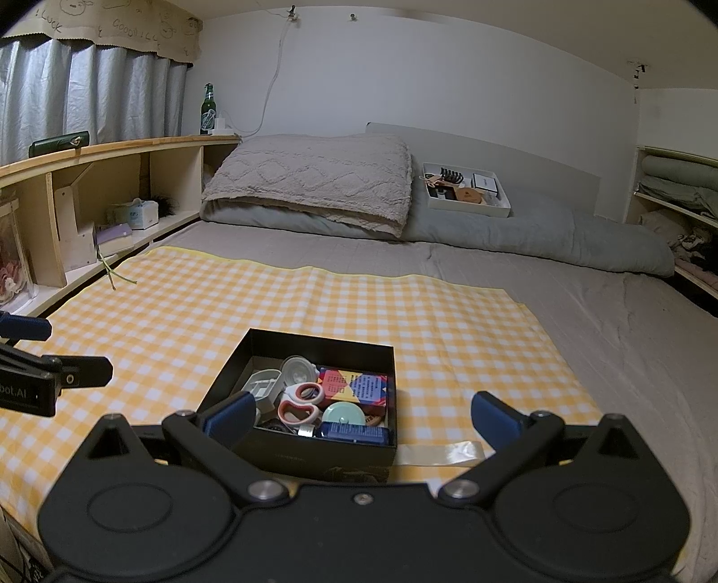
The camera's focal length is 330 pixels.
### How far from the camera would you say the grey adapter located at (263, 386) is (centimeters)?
41.2

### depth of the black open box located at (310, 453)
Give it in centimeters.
29.0

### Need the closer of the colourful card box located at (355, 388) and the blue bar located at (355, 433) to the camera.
blue bar

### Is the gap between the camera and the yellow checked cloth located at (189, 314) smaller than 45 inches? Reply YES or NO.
YES

